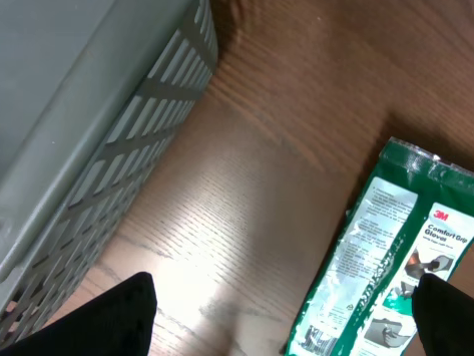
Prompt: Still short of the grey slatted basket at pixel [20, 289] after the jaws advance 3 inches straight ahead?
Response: no

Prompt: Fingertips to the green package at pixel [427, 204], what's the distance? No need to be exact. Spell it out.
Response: eleven inches

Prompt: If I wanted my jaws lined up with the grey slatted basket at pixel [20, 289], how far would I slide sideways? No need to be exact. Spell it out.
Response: left by six inches

